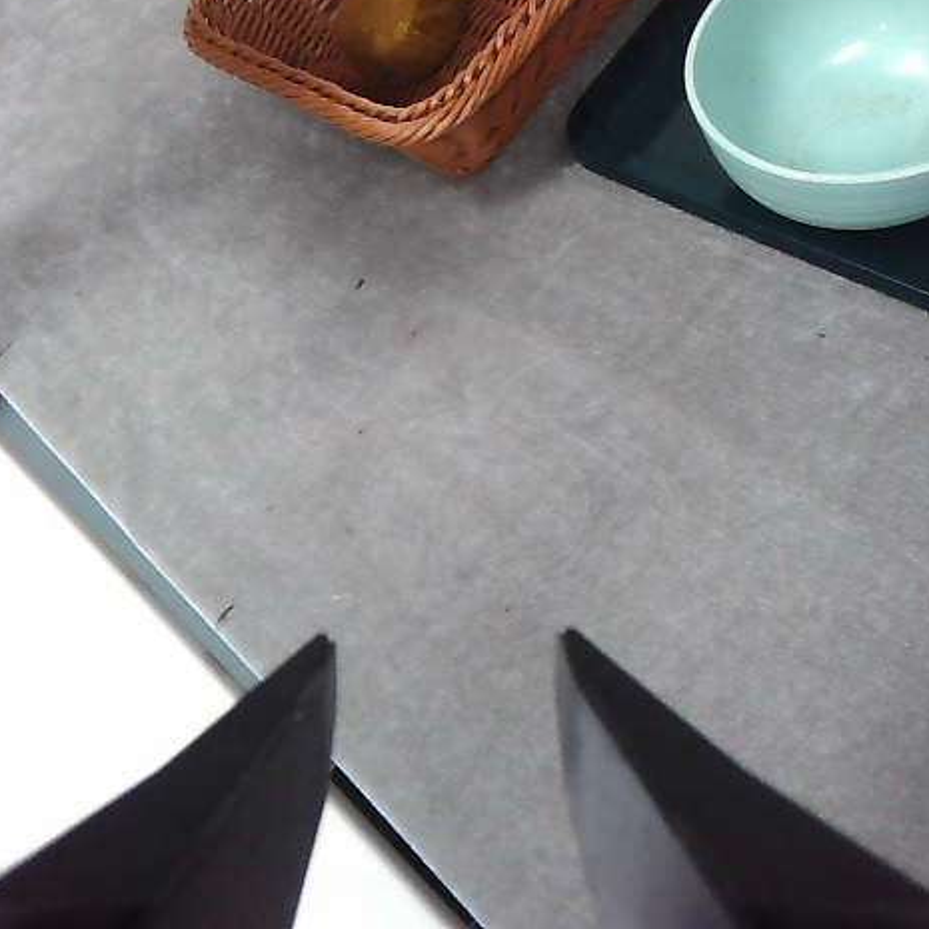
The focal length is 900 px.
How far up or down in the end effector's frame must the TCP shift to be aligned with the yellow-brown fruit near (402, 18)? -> Up 10.4 cm.
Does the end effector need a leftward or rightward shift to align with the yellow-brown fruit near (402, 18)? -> Left.
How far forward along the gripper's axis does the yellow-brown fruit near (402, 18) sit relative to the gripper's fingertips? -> Approximately 34.2 cm.
